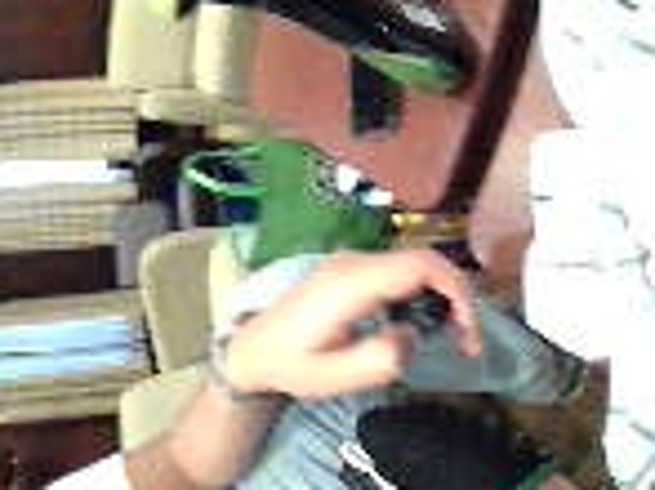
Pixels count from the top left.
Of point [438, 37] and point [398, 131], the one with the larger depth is point [398, 131].
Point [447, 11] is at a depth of 24.3 centimetres.
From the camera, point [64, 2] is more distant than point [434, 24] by 182.1 centimetres.
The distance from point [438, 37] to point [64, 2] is 349.2 centimetres.
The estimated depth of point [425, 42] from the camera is 22.2 centimetres.
